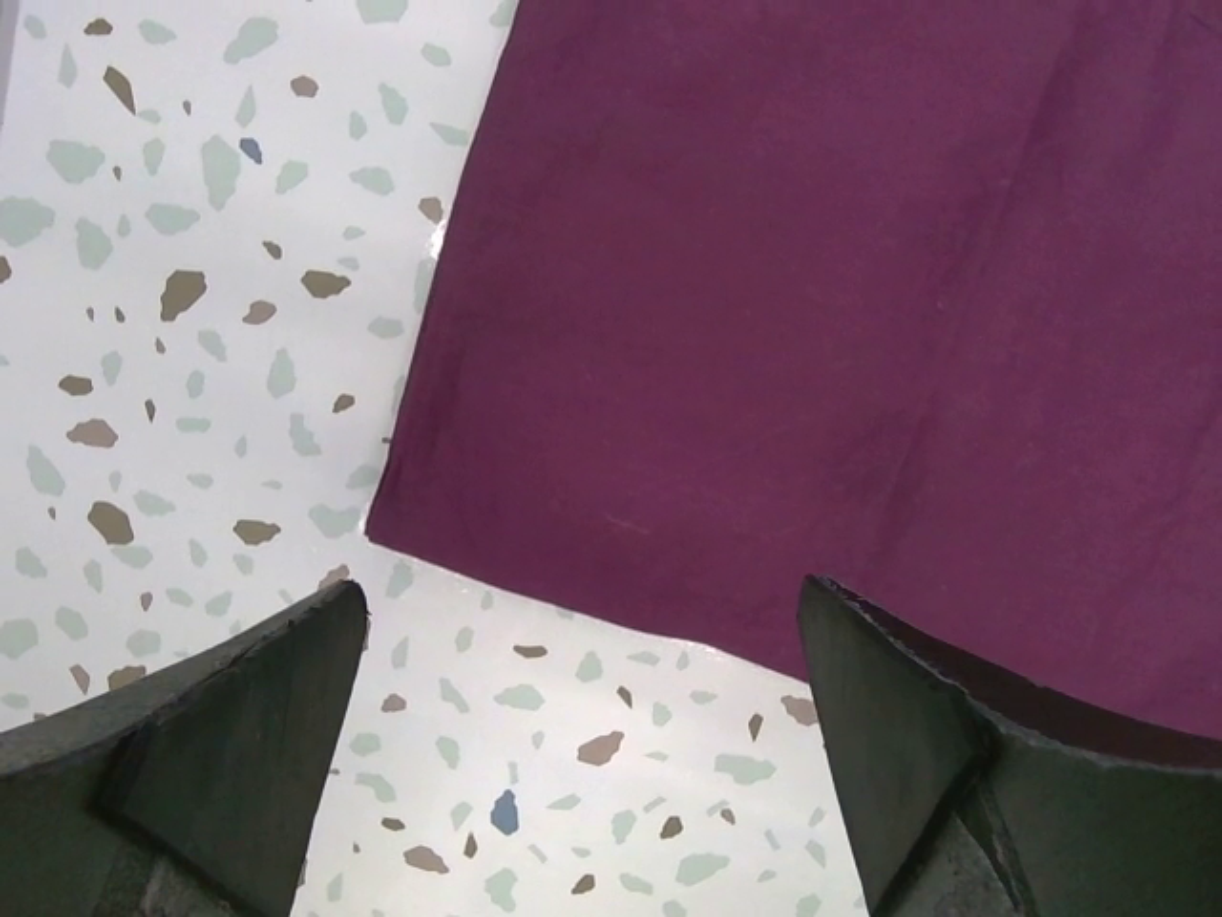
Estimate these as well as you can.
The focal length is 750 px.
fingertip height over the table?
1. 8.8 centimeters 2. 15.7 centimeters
2

